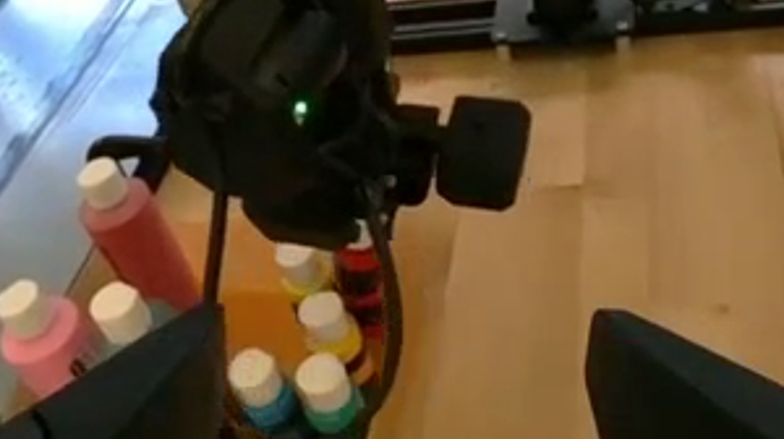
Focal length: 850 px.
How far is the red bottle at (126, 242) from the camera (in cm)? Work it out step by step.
Physical size: about 4.5 cm
Edge pixels: (106, 254), (165, 221)
Size in pixels = sqrt((165 - 106)^2 + (254 - 221)^2) = 68 px
Depth = focal length * physical size / size in pixels = 850 * 4.5 / 68 = 56.2 cm
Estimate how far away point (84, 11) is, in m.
3.06
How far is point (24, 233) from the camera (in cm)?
221.3
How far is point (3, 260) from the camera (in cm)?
216.1
